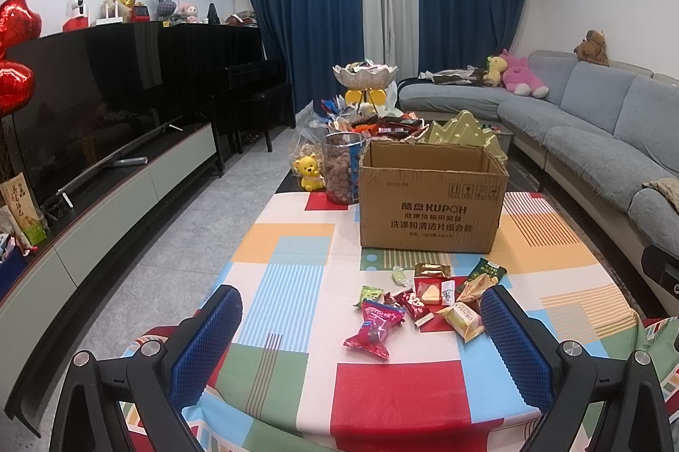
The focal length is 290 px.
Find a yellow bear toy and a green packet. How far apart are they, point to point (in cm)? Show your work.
Yellow bear toy: at (305, 166), depth ≈ 68.8 cm
Green packet: at (370, 293), depth ≈ 40.4 cm
Difference across the image ≈ 26.6 cm
Depth difference = 68.8 - 40.4 = 28.4 cm
Distance = √(difference across the image² + depth difference²) = √(26.6² + 28.4²) = 38.9 cm
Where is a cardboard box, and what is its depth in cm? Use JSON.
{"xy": [424, 195], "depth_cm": 43.5}
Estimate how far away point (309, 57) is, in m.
2.57
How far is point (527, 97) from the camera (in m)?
2.08
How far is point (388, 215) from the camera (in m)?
0.46
